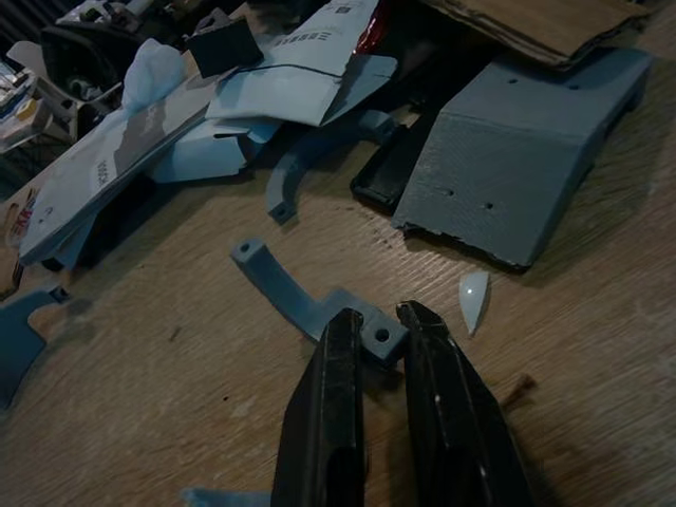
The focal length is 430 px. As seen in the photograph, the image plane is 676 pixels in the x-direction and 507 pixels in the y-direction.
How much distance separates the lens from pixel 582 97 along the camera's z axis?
137 millimetres

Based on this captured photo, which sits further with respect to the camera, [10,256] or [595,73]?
[10,256]

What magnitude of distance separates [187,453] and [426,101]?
0.169m

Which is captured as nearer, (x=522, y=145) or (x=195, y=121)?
(x=522, y=145)

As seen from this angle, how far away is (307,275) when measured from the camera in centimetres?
17.0

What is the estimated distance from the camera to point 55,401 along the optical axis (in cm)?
21.1

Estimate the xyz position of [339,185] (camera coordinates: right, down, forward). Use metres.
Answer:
(-0.002, -0.030, 0.193)

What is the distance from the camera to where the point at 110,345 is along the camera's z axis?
8.47 inches

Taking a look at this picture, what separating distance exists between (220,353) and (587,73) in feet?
0.545

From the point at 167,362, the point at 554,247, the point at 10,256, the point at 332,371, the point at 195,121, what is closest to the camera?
the point at 332,371

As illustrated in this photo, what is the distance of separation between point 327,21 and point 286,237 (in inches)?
4.86

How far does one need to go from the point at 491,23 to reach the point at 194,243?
173mm

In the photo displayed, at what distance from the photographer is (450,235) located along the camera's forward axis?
0.142 metres

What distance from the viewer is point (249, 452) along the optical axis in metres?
0.137

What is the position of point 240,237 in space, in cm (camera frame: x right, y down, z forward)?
(-5.0, -0.8, 21.0)

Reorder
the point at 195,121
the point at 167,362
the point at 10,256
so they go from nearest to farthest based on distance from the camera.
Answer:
the point at 167,362 → the point at 195,121 → the point at 10,256

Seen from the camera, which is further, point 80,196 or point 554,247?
point 80,196

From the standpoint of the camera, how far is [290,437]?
7.2 centimetres

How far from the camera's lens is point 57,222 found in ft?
0.859

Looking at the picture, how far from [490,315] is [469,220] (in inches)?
1.29

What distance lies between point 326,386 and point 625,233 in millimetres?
97

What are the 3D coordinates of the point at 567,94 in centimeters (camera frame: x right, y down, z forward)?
(7.4, -5.2, 14.0)

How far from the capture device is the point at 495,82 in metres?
0.156
